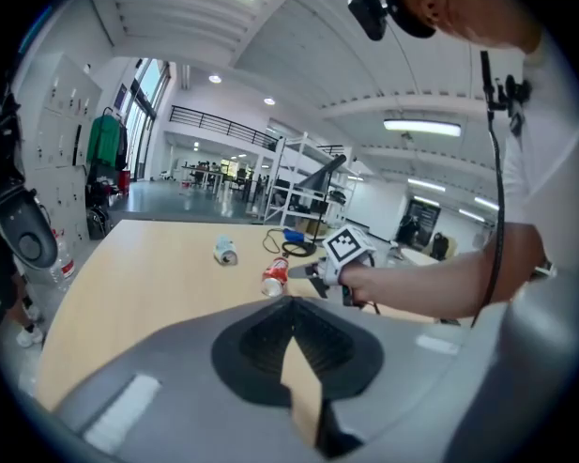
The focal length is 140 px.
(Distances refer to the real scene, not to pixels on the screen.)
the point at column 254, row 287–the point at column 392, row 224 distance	6.606 metres.
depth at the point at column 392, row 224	5.221 metres.
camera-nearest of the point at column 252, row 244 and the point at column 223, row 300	The point at column 223, row 300.
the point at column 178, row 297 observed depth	0.258 metres.
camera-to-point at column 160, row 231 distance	0.469 metres.
